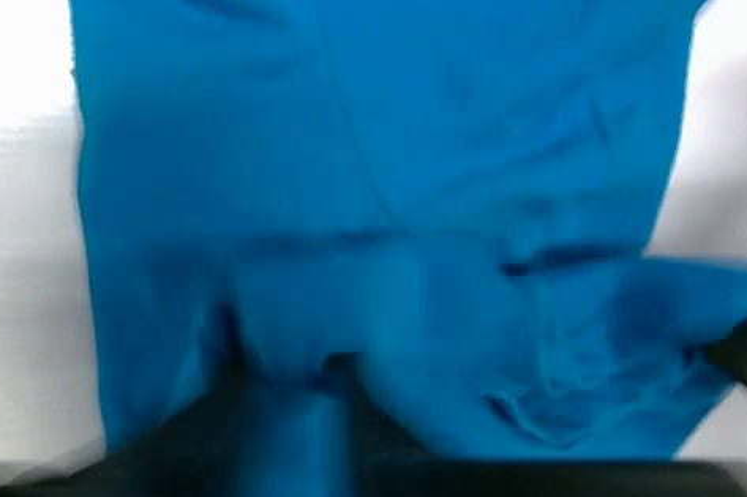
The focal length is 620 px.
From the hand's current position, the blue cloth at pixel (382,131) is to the right.
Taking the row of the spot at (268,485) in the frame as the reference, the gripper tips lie above it.
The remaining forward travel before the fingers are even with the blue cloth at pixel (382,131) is 8.0 centimeters.
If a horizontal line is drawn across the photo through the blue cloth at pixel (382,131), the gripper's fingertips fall below it.
